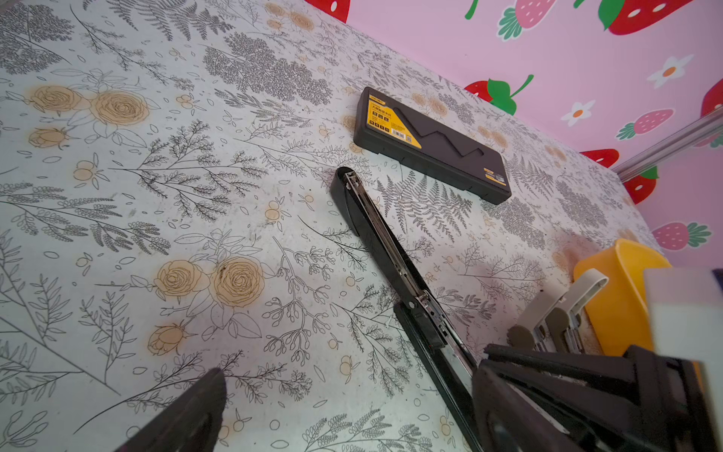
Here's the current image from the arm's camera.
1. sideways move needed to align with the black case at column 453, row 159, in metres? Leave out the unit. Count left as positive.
-0.148
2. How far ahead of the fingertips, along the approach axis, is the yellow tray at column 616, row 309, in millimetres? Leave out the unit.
184
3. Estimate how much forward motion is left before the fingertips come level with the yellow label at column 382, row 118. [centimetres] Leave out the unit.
29.6
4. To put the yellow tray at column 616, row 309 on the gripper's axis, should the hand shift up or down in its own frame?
down
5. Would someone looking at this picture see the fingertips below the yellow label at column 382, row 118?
yes
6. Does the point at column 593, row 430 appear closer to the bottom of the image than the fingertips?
yes
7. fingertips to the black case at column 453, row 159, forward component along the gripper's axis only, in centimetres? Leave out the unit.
29.9
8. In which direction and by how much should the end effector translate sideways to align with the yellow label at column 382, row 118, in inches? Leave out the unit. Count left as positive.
-1.8
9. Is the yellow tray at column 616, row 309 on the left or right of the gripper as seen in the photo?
right
